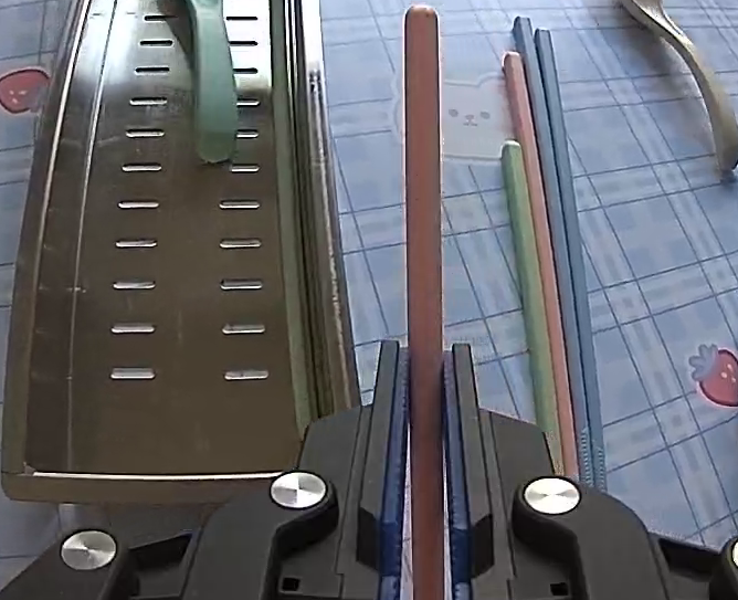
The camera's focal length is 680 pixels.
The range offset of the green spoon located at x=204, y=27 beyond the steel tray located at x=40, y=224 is 75 mm.
